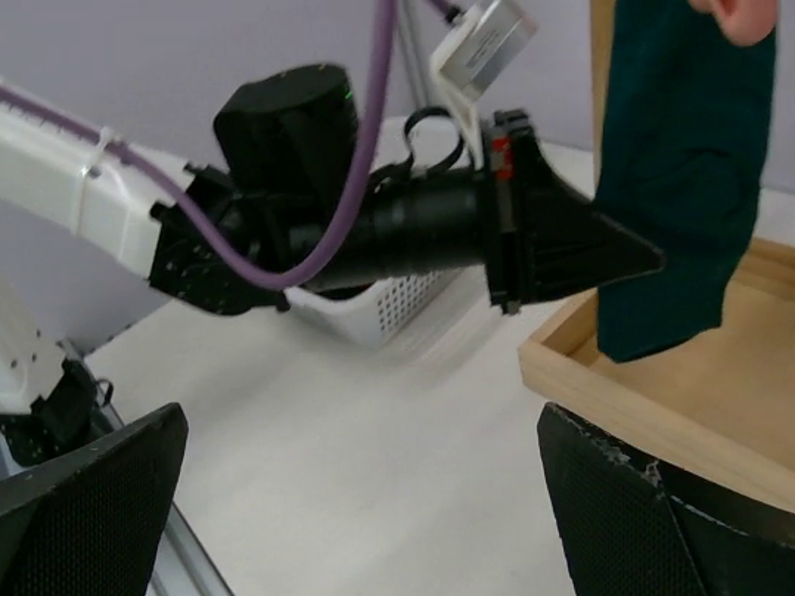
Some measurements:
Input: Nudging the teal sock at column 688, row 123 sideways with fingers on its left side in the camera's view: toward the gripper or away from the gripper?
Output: away from the gripper
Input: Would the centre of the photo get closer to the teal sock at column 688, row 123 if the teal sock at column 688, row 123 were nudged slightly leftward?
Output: yes
